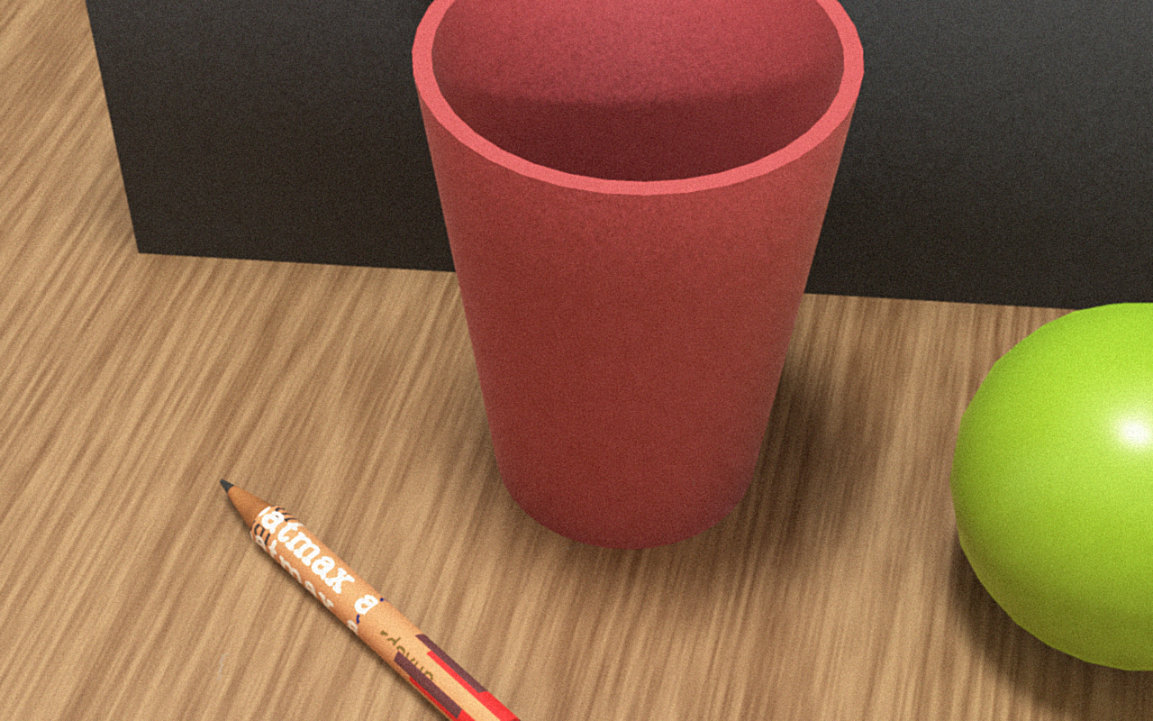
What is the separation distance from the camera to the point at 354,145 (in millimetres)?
384

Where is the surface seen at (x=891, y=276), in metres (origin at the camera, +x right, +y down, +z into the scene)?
(0.064, -0.017, 0.395)

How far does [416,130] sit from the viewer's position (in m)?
0.380

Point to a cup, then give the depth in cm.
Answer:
[633,277], 29.4 cm

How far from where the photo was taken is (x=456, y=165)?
295mm

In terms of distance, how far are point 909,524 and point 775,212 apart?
8.9 cm

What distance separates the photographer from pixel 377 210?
0.395 m

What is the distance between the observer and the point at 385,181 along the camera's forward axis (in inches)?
15.34

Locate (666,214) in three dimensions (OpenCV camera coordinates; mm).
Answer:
(13, -21, 283)

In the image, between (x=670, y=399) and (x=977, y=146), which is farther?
(x=977, y=146)

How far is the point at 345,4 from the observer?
0.360 metres

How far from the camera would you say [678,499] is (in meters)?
0.342

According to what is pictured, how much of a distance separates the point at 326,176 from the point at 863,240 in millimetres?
109

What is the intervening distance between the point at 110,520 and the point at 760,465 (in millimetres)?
122

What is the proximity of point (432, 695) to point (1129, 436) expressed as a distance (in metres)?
0.120

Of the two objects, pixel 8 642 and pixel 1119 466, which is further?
pixel 8 642

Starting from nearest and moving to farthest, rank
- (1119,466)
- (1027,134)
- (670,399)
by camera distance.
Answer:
1. (1119,466)
2. (670,399)
3. (1027,134)

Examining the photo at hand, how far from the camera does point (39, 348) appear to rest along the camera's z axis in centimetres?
38.9
